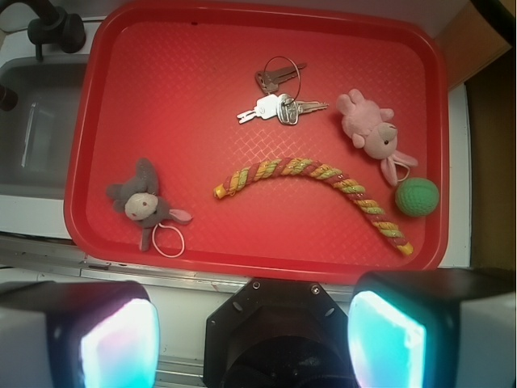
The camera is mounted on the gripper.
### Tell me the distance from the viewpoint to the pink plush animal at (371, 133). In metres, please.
approximately 0.271 metres

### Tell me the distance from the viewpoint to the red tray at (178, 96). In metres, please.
approximately 0.301 metres

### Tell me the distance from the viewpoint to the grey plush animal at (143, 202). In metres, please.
approximately 0.265 metres

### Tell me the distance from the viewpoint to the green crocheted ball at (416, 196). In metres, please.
approximately 0.256 metres

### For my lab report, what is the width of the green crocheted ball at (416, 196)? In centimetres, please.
approximately 4.0 centimetres

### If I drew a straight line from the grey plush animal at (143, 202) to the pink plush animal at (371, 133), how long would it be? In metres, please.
approximately 0.243 metres

